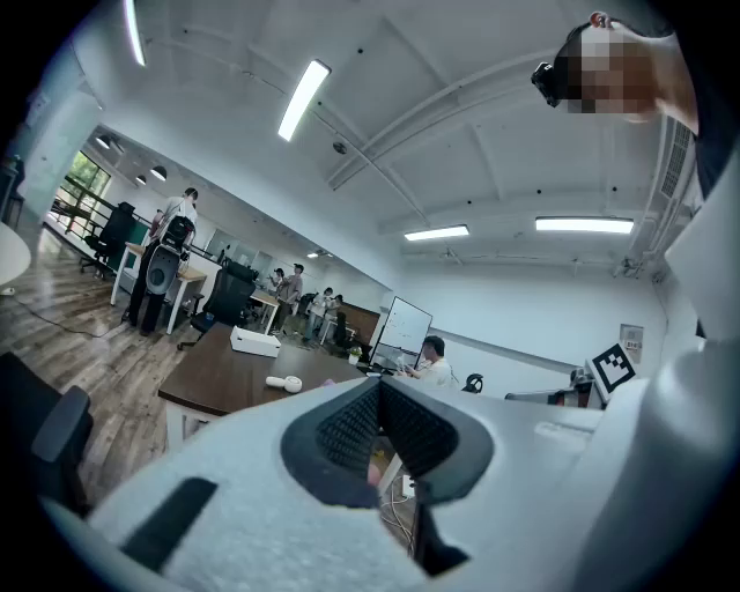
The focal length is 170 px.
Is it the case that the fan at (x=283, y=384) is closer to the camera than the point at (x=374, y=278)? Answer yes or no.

yes

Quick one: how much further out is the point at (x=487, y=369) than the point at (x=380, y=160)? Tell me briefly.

Around 0.38 m, I think.

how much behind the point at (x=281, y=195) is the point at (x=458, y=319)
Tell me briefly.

Around 0.62 m deeper.

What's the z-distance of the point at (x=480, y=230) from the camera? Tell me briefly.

2.83 m from the camera.

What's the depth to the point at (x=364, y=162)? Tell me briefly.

Roughly 2.52 m from the viewpoint.

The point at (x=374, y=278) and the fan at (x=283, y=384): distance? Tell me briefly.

Around 3.77 m.

